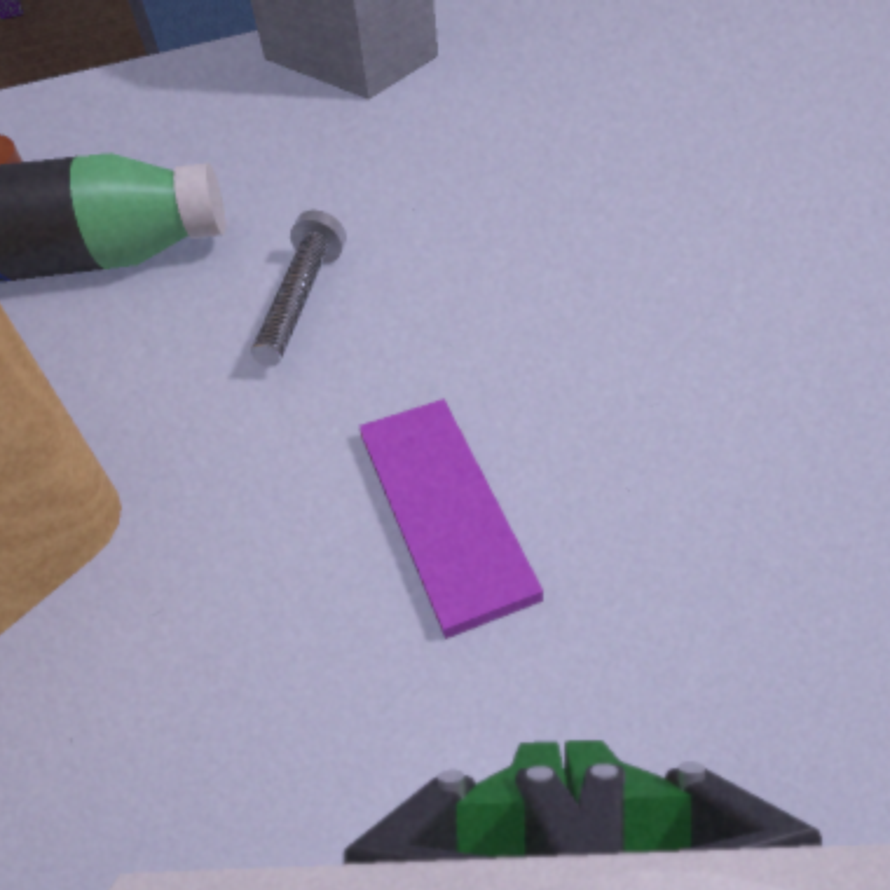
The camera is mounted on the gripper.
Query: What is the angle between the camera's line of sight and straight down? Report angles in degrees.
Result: Around 40 deg
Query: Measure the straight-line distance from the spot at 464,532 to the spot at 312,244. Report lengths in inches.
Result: Around 6 inches
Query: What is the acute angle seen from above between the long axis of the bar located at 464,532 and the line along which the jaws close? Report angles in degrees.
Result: Around 69 deg
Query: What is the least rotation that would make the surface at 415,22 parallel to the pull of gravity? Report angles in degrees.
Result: Around 0 deg
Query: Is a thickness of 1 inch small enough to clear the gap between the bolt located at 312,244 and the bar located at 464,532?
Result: Yes
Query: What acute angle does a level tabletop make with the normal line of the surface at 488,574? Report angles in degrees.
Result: Around 90 deg
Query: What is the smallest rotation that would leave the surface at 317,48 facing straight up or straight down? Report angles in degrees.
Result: Around 90 deg
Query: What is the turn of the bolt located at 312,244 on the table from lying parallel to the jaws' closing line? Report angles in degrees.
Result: Around 80 deg
